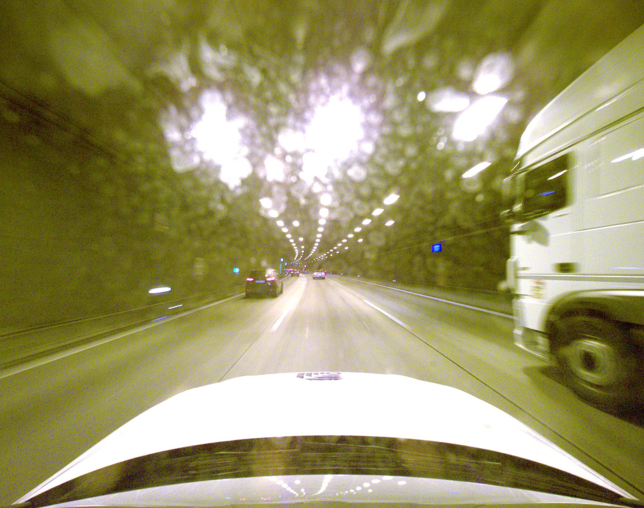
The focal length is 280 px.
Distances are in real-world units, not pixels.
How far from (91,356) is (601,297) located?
7.61 meters

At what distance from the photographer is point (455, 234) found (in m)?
19.2

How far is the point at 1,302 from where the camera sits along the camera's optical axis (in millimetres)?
5344

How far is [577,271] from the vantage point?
3278mm

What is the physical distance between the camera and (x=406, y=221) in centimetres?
2013

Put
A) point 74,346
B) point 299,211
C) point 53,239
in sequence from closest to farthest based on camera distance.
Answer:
point 74,346
point 53,239
point 299,211

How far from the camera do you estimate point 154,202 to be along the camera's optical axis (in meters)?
10.8

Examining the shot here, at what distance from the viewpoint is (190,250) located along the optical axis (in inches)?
546

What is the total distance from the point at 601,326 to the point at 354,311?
7320 millimetres

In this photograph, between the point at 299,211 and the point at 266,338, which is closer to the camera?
the point at 266,338

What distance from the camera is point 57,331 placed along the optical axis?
6.34 metres

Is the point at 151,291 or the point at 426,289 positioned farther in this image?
the point at 426,289

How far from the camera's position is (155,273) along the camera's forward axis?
10.8 m

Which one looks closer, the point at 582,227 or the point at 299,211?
the point at 582,227

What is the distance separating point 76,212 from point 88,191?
0.73 meters

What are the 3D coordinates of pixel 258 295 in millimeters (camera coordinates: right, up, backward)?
(-3194, -2053, -13684)

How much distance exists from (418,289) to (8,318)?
63.1ft

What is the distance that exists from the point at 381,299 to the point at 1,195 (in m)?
12.9

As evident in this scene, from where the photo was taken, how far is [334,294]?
1644 cm

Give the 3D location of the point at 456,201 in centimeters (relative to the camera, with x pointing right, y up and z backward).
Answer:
(677, 260, -1433)

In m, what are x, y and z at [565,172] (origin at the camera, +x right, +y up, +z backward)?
(2.88, 0.95, -3.42)

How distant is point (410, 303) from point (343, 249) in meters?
35.9

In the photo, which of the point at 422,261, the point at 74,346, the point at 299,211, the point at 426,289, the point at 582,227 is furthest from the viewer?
the point at 422,261
